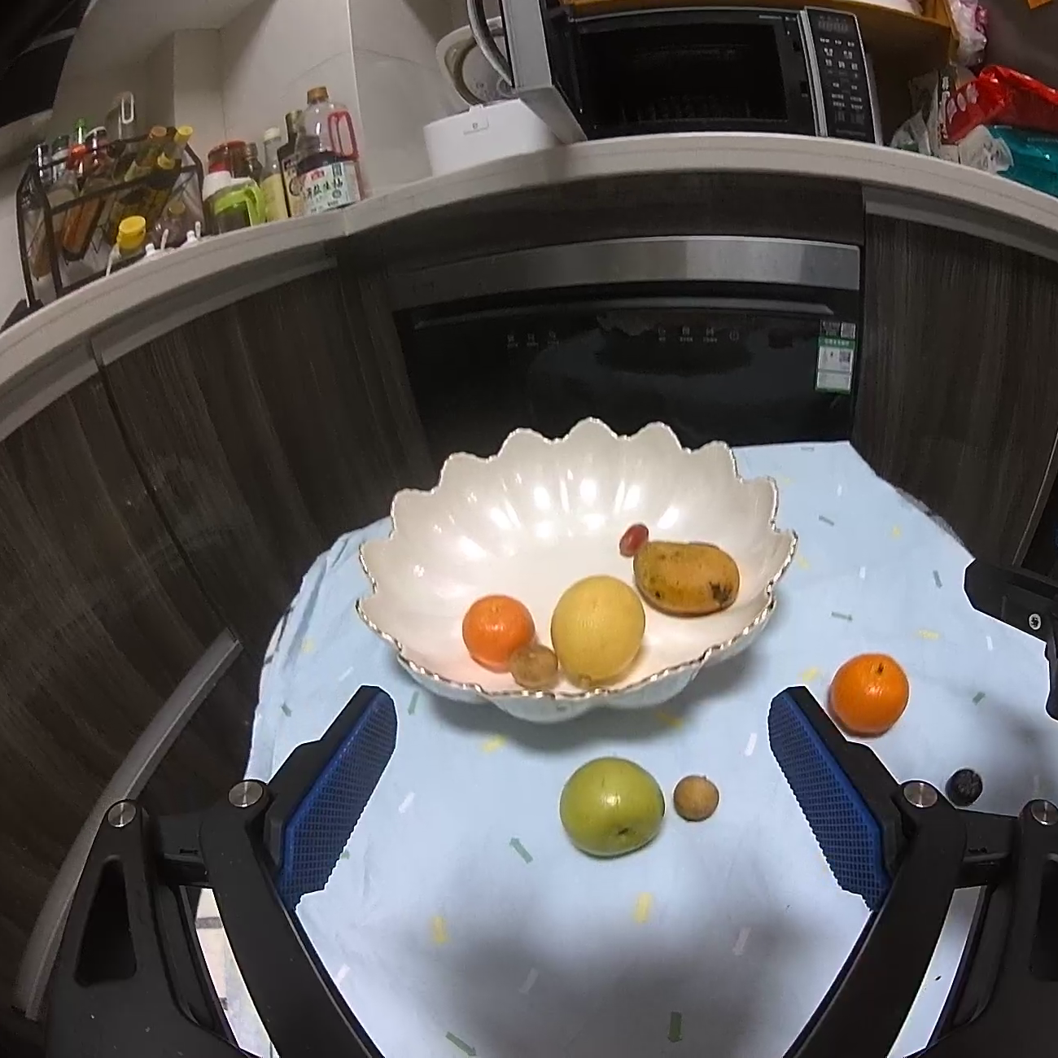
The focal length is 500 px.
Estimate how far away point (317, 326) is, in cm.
51.8
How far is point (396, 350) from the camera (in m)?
0.624
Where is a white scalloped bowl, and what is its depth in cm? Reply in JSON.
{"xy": [531, 519], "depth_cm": 41.4}
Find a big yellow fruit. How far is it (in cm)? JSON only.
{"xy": [598, 618], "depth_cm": 26.8}
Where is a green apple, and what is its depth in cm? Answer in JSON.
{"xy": [612, 802], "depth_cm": 19.6}
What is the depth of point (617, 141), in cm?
37.2
